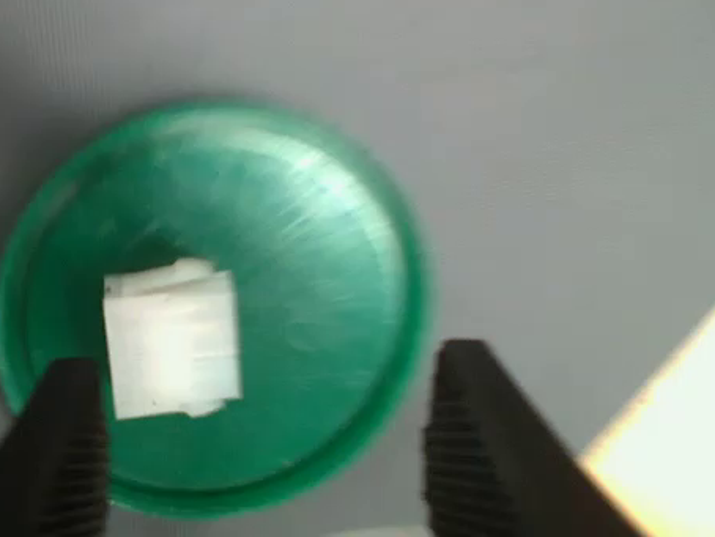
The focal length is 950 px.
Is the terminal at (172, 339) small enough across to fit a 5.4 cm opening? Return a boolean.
True
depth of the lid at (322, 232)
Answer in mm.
Around 191 mm
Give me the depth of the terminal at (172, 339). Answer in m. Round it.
Around 0.18 m
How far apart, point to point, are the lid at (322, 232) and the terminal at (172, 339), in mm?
Around 37 mm
